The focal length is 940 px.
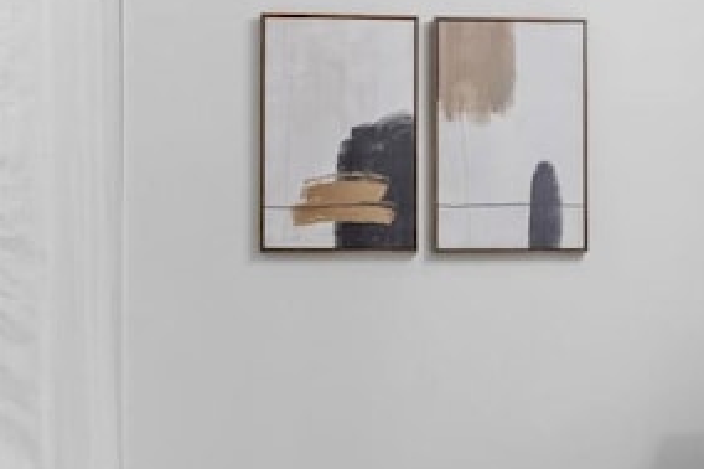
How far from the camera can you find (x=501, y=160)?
235cm

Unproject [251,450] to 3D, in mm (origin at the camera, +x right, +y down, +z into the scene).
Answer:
(-249, 540, 2396)

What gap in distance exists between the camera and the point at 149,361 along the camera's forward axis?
2.39 metres

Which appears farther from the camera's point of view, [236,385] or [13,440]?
[236,385]

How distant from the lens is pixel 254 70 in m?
2.37

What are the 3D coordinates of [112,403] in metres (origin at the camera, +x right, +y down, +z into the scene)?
(-0.54, 0.38, 2.17)

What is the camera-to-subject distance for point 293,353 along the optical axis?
2.40 m

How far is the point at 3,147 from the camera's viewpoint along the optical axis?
178 cm

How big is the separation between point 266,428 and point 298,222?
0.52 m

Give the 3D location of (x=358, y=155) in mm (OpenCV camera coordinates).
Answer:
(18, -199, 2353)

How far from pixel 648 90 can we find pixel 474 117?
1.53 ft

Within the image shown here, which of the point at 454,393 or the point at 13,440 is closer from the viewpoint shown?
the point at 13,440

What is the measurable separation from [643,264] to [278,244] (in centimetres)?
94

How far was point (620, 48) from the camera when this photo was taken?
7.82 ft

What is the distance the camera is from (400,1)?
2364mm

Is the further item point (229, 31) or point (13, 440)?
point (229, 31)

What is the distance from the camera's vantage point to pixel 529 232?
7.76 feet

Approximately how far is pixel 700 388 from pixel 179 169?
145 cm

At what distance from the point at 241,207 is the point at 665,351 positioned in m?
1.15

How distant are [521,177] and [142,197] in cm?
95

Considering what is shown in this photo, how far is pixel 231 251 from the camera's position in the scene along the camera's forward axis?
2383 millimetres
